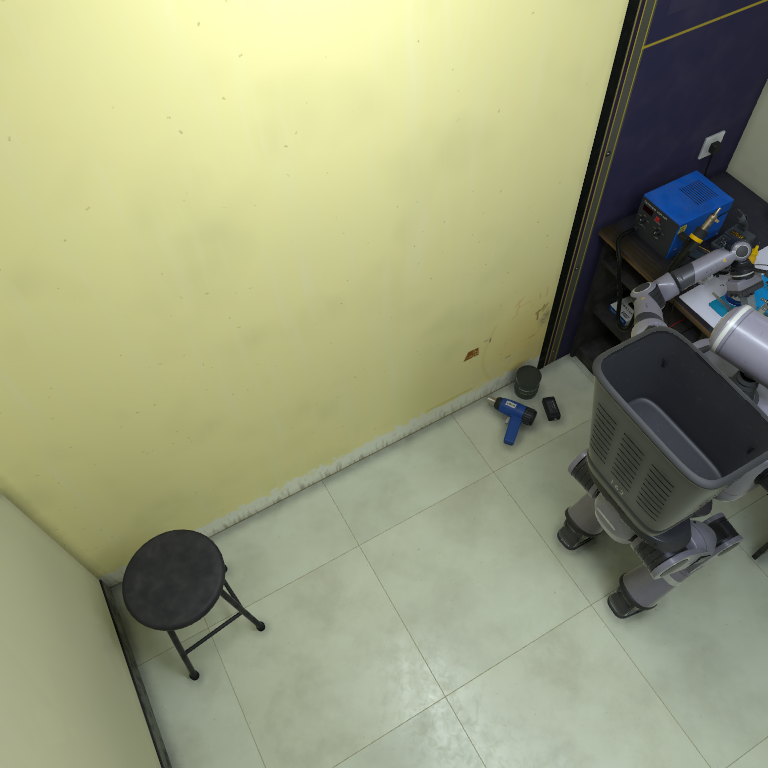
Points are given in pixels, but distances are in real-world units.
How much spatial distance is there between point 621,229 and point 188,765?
7.427ft

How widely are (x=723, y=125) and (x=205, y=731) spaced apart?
2626 millimetres

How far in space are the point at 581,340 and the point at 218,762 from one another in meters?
2.078

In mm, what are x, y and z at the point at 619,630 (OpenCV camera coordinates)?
(806, 844, 2399)

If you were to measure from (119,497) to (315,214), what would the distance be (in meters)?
1.098

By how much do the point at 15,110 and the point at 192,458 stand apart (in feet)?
4.040

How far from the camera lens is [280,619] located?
8.071ft

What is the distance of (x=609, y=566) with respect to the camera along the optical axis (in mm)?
2525

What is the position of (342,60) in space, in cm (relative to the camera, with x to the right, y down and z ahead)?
(-8.5, -66.5, 144.1)

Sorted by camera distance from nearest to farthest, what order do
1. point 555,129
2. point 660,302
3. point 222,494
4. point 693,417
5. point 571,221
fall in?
point 693,417 → point 555,129 → point 660,302 → point 571,221 → point 222,494

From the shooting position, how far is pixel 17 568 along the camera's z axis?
173.0 cm

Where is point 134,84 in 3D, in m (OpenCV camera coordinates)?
(-0.450, -0.540, 1.263)

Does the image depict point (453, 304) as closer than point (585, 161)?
No

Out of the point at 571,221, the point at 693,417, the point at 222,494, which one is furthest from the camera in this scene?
the point at 222,494

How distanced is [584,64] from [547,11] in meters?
0.236

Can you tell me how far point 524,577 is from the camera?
251.3 cm

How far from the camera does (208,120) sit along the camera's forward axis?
138.8cm

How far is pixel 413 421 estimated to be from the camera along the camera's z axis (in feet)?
9.141

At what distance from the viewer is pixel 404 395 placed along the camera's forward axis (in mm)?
2596

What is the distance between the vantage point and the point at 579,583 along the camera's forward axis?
249.5 cm

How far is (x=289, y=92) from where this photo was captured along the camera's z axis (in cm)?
143.3

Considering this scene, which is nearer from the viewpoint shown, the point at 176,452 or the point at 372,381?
the point at 176,452

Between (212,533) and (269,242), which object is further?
(212,533)
